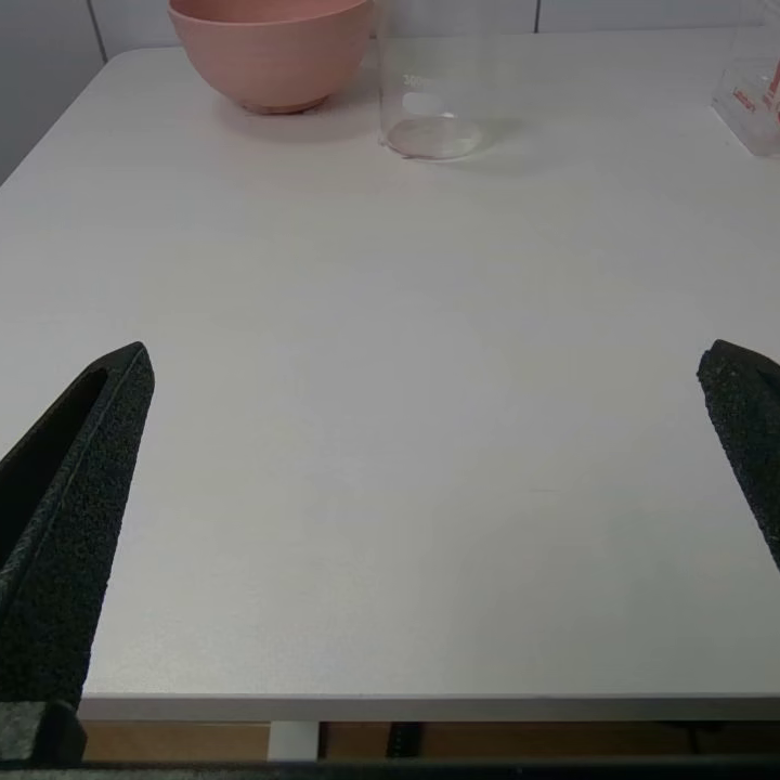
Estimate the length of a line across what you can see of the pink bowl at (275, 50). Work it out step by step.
Physical size: about 12.3 cm
Opposite edges: (189, 56), (362, 56)
Size in pixels = 362 - 189 = 173 px
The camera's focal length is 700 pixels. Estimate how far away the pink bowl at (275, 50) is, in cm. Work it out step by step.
Distance from the camera = focal length * physical size / size in pixels = 700 * 12.3 / 173 = 49.8 cm
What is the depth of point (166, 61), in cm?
61.6
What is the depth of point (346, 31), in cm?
47.5
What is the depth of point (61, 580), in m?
0.08
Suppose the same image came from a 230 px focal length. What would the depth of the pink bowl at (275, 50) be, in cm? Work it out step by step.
Distance from the camera = focal length * physical size / size in pixels = 230 * 12.3 / 173 = 16.4 cm
